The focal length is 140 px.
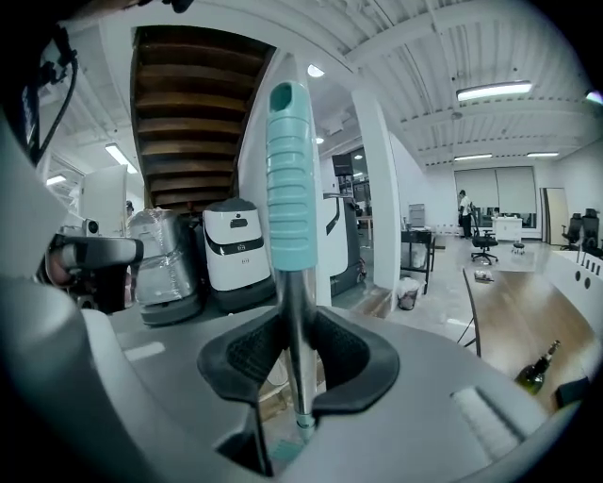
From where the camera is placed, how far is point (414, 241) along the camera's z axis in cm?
153.1

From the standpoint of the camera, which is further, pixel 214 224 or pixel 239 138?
pixel 239 138

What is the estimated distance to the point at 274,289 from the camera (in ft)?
4.930

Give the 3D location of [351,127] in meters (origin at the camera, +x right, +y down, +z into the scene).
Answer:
(2.448, -5.264, 5.753)

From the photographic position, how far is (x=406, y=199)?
5224 mm

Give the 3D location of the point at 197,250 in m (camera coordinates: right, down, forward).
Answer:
(-1.408, 0.197, 1.670)

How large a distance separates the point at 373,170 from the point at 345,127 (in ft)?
21.378

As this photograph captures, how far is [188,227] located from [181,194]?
66.8 cm

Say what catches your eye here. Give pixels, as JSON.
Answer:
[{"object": "ribbed teal sleeve", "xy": [285, 179]}]

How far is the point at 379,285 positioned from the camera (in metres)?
1.464

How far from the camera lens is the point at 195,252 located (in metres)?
1.539

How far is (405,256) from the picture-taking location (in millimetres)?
2100

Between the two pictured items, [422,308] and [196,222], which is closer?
[422,308]

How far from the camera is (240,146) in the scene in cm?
156.4

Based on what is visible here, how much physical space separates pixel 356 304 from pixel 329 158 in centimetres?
864.0

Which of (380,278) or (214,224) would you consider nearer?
(214,224)

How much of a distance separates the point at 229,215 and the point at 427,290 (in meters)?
2.681

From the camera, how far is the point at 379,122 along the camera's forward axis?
113.4 cm
